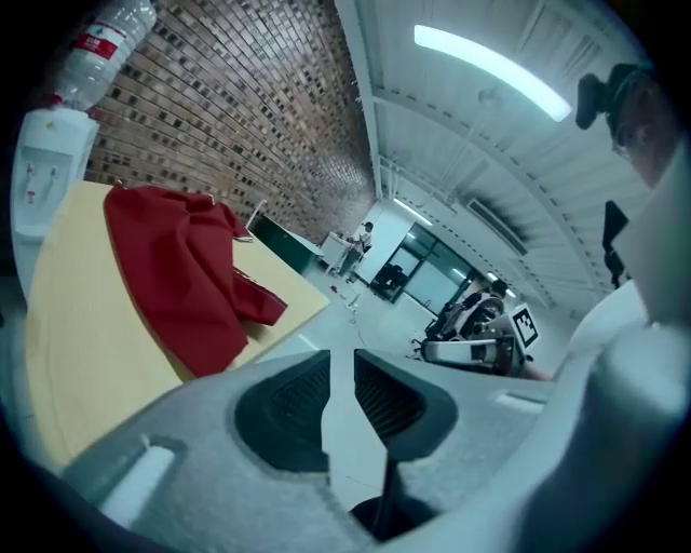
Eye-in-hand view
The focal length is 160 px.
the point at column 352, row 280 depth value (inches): 168
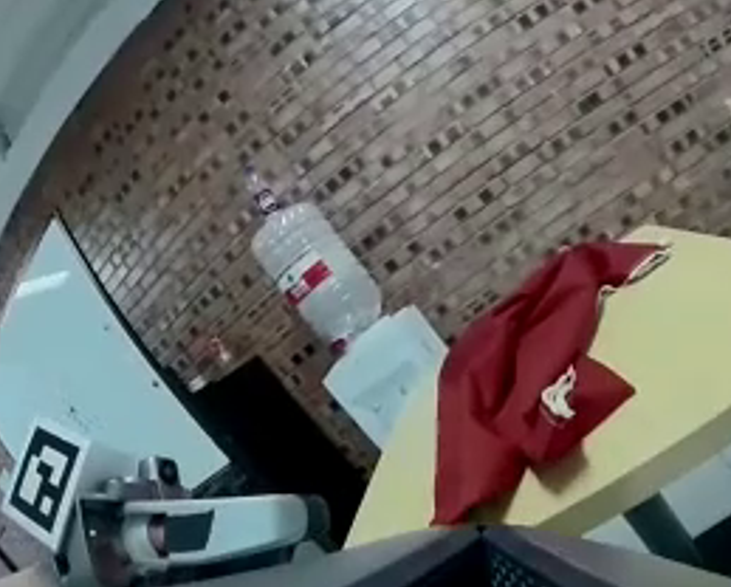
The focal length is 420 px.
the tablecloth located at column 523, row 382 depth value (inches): 18
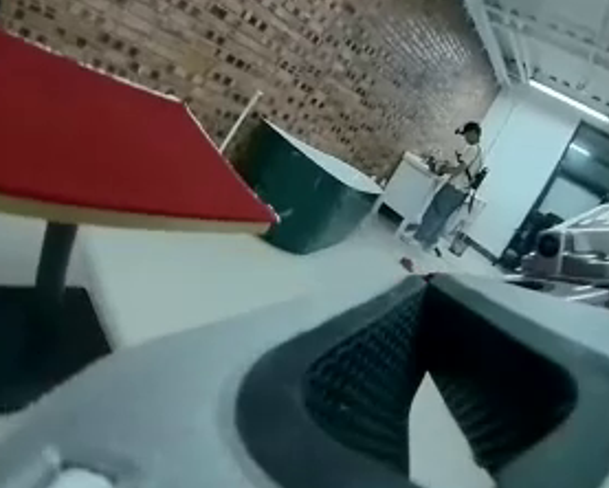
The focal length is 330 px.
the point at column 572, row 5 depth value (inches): 69
